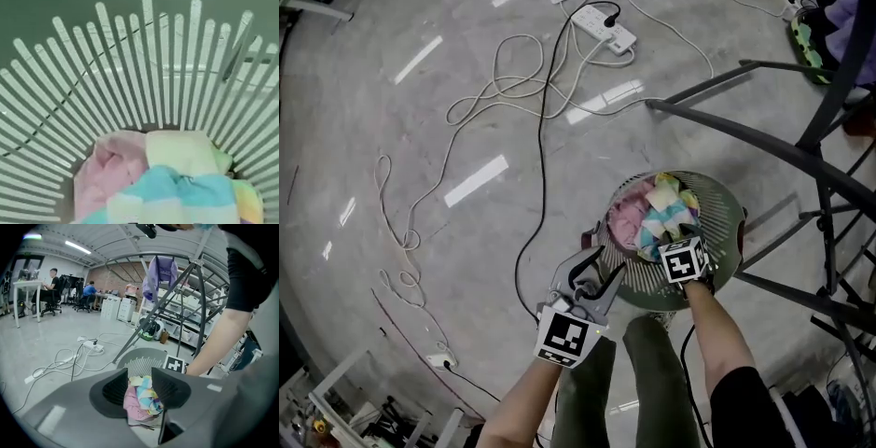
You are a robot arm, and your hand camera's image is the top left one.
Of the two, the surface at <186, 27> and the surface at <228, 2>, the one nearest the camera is the surface at <228, 2>.
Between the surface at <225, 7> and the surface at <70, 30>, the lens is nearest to the surface at <225, 7>.
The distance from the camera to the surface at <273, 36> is 0.086 metres.
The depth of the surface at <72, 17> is 0.136 metres.
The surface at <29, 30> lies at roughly 0.136 metres from the camera.
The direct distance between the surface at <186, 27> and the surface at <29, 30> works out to 0.136 metres.
